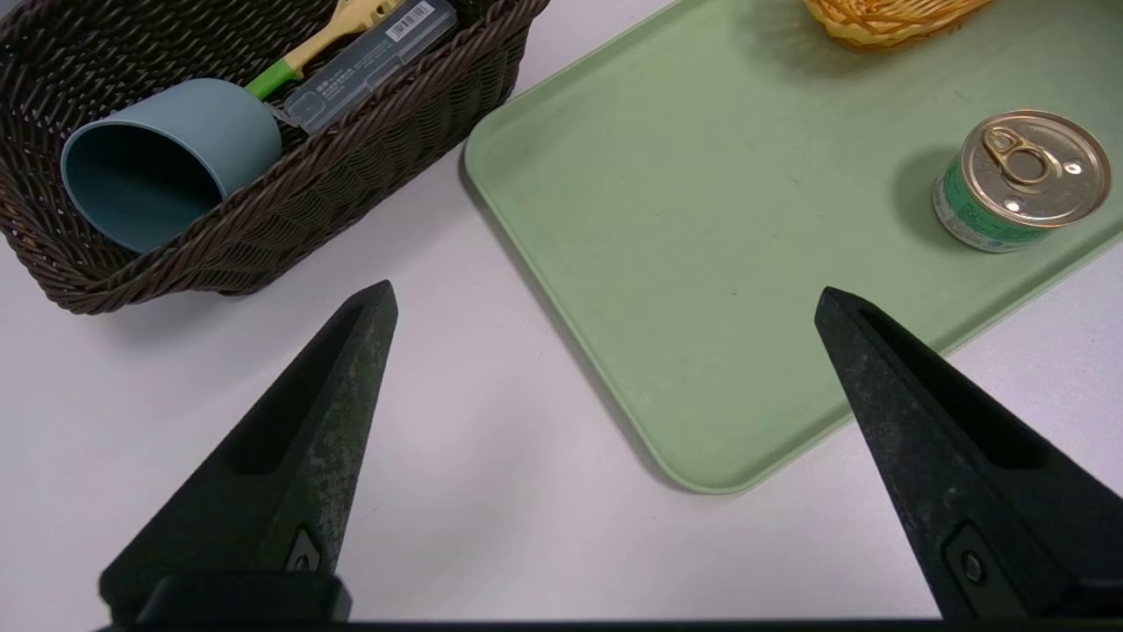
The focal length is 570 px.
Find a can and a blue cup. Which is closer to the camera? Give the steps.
Can: pixel (1023, 183), depth ≈ 27.6 cm
Blue cup: pixel (158, 161), depth ≈ 32.2 cm
Depths: 27.6 < 32.2
Answer: can
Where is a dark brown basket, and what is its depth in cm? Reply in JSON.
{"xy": [95, 53], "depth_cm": 33.3}
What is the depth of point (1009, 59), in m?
0.33
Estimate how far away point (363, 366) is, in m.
0.10
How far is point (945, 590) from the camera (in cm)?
8.3
